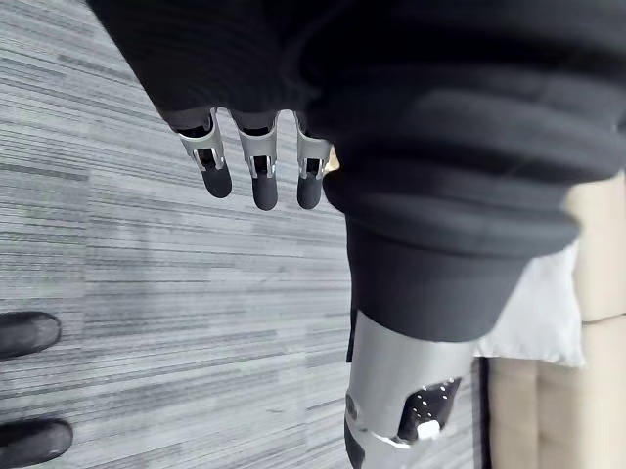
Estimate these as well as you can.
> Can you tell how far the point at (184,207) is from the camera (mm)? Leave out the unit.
562
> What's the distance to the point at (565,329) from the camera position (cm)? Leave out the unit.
93.8
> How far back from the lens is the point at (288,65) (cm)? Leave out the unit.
6.5
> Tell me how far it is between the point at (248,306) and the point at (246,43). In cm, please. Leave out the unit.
60.6
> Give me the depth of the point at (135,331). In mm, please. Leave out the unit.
516
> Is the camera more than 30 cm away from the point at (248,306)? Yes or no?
Yes.
